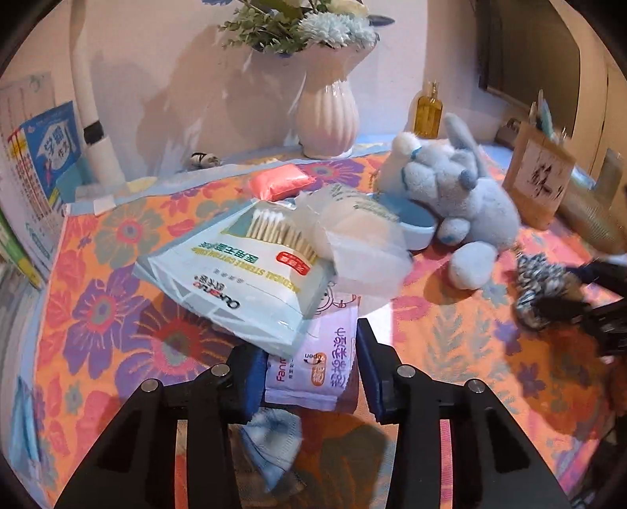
Judging by eye, the spot at [216, 178] is 0.290m from the camera.
The distance of the spot at [402, 352] from the spot at [216, 178] is about 0.289m.
Between the spot at [244, 357] and the spot at [402, 352], the one lying at greater depth is the spot at [402, 352].
The straight-line distance between the spot at [192, 243] and the spot at [309, 289] is 0.079m.
The depth gap between the spot at [490, 323] and the farther spot at [137, 241] is 0.068m.
The camera is separated from the spot at [309, 289] by 0.128m.
Taking depth into account, the spot at [137, 241] and the spot at [244, 357] are 0.205m apart.
Along the camera's viewing axis, the spot at [192, 243] is 0.139m out.
